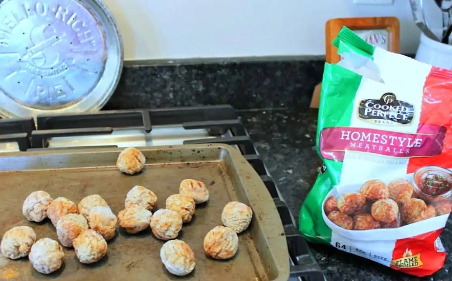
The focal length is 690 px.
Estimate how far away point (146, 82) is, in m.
0.837
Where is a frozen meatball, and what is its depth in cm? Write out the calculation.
Pixel: (177, 257)
Opposite edges: (165, 243), (190, 272)
Size in the image = √((190 - 165)² + (272 - 243)²) = 38 px
Real size ≈ 3.2 cm
Distance = focal length × real size / size in the image = 690 × 3.2 / 38 = 58.1 cm
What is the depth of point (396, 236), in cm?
60.2
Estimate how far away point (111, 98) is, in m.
0.838
